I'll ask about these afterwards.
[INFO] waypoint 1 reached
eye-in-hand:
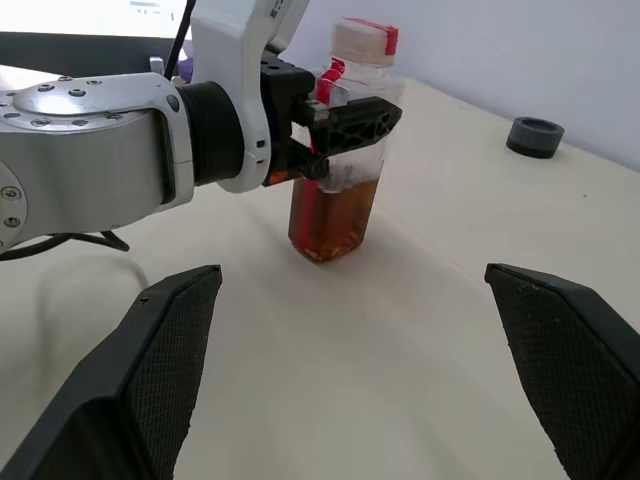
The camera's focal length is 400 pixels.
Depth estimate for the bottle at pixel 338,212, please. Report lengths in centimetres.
27.8 cm
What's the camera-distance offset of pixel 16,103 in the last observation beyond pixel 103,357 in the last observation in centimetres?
8.2 cm
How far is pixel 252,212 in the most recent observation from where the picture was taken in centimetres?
34.3 cm
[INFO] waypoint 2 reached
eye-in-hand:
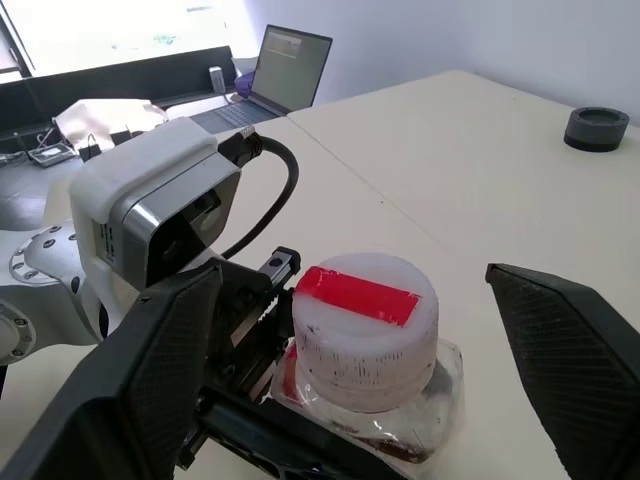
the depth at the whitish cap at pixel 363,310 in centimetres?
10.0 cm
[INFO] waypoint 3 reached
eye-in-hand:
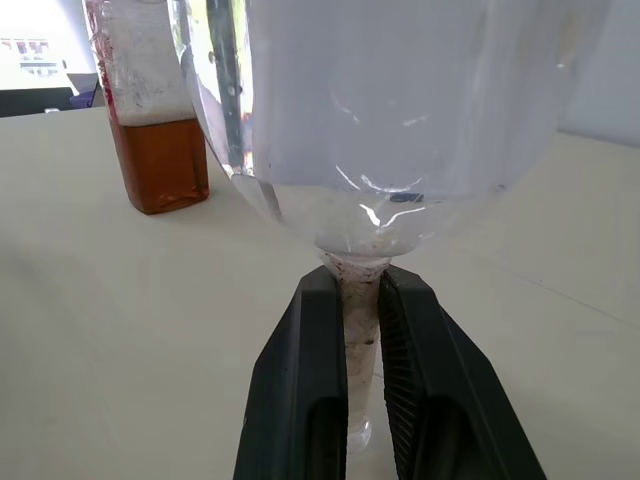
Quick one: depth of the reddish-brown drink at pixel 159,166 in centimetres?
27.4 cm
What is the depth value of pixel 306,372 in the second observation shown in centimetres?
10.9 cm
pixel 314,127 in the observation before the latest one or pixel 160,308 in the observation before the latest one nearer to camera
pixel 160,308 in the observation before the latest one
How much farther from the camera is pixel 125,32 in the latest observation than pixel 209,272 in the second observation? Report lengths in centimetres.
14.0 cm
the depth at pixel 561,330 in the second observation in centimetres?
7.3 cm
